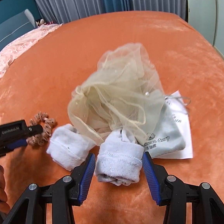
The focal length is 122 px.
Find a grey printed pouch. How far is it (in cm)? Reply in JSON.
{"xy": [166, 139], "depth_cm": 13.4}
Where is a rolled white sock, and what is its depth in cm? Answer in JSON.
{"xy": [120, 164], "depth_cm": 11.6}
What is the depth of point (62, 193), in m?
0.06
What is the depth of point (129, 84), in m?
0.13
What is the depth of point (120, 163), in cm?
11.6
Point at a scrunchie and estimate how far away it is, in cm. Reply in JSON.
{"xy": [45, 129], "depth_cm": 19.7}
